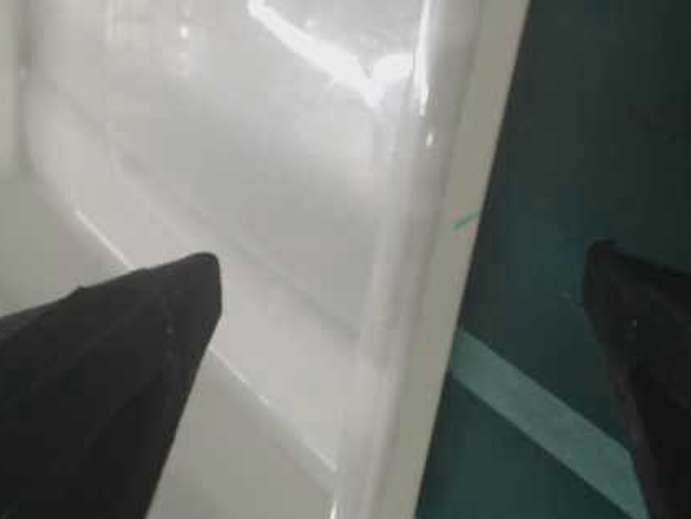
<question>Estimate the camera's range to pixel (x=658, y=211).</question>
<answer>16.9 cm</answer>
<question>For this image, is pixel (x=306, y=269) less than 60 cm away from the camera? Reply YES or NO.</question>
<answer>YES</answer>
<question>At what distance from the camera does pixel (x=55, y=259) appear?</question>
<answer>35.6 cm</answer>
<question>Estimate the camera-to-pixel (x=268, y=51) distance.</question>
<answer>25.1 cm</answer>
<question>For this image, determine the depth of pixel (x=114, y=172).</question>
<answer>33.2 cm</answer>
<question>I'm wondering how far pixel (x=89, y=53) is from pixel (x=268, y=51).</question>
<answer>10.3 cm</answer>
